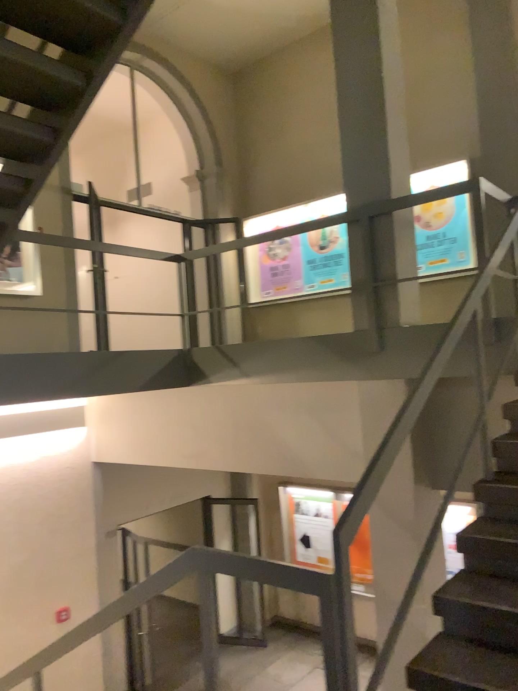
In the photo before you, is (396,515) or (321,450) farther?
(321,450)

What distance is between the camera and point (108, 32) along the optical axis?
2.48 m

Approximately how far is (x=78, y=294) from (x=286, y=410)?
1.92 m

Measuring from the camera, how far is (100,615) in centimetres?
238

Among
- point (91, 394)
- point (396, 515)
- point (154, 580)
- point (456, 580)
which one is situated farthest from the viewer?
point (91, 394)

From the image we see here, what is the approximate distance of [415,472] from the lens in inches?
164

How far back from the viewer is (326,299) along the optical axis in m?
4.28

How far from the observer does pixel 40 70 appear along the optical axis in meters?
2.52

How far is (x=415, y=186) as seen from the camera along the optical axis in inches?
163

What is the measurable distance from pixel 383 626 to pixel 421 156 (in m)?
3.35

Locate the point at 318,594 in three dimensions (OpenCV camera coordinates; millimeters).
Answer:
(192, 811, 1823)

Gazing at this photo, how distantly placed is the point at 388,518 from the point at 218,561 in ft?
6.85

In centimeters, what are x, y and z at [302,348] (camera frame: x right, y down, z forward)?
(35, 8, 457)

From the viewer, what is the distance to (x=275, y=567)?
203 cm

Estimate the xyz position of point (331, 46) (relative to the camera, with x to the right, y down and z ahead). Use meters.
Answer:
(0.55, -2.16, 4.25)

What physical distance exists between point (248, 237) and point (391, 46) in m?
1.75

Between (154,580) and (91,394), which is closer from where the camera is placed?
(154,580)

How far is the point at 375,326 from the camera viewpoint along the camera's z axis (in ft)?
13.7

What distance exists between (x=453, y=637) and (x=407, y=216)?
9.09 ft

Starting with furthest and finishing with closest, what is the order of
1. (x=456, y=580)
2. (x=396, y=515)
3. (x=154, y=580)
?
1. (x=396, y=515)
2. (x=456, y=580)
3. (x=154, y=580)

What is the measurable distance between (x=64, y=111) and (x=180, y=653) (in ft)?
7.77

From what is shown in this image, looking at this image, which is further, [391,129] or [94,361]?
[94,361]

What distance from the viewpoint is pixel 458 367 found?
3.78 metres
